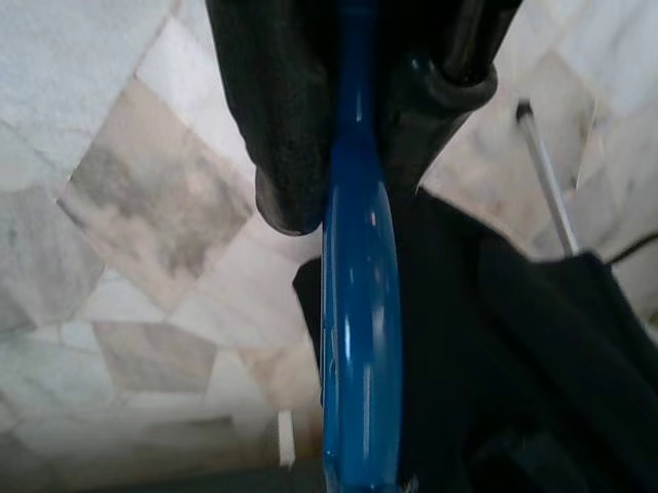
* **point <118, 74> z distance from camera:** 662 millimetres
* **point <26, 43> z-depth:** 622 millimetres
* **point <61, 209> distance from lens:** 772 millimetres
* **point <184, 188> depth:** 786 millimetres
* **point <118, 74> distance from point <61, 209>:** 288 millimetres
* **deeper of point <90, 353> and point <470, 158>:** point <90, 353>
